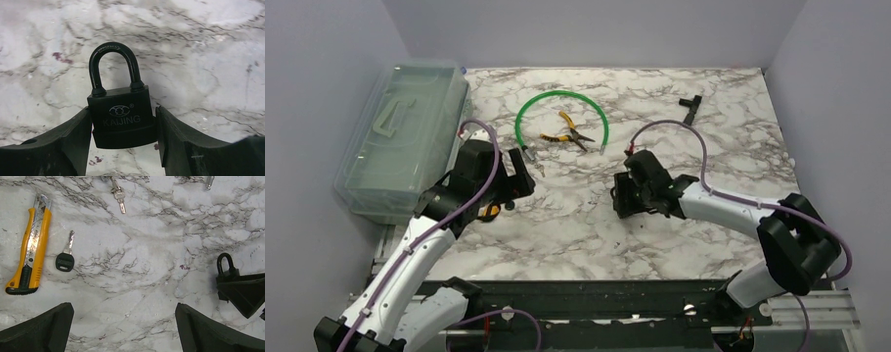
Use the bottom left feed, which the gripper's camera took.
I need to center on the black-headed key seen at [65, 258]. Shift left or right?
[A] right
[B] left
B
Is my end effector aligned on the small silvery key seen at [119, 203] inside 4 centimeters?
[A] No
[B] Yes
B
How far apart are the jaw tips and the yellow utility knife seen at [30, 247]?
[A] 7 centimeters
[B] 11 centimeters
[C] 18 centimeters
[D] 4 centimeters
C
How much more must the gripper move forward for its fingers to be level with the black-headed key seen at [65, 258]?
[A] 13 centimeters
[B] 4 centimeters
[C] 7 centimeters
A
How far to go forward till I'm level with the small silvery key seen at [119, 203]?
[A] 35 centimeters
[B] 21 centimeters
B
